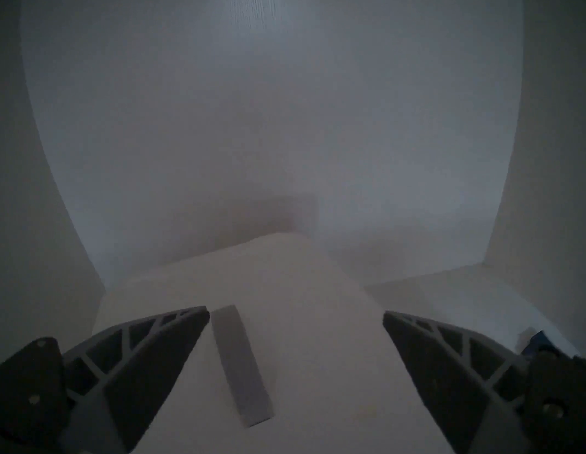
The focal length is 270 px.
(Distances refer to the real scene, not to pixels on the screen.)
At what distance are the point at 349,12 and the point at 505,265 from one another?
68.0 centimetres

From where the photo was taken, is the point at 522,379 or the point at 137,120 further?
the point at 137,120

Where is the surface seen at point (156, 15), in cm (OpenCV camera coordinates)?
(-21.2, -33.0, 35.8)

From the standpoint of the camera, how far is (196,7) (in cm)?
36.4

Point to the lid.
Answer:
[312, 346]

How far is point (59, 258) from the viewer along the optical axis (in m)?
0.426

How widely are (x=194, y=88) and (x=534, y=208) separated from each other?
731mm

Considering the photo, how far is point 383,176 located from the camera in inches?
21.29

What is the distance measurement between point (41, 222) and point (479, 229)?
3.120ft

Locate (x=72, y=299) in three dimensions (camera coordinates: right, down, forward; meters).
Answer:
(-0.417, 0.135, 0.443)

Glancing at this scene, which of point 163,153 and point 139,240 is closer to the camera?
point 163,153

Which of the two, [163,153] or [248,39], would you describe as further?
[163,153]

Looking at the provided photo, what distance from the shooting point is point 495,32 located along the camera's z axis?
0.433m

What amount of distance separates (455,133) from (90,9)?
0.708m

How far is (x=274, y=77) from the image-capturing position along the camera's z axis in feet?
1.412

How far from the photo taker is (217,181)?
0.493 meters

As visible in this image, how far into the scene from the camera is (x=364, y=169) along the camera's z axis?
0.528 meters

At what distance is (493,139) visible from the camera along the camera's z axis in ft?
1.768
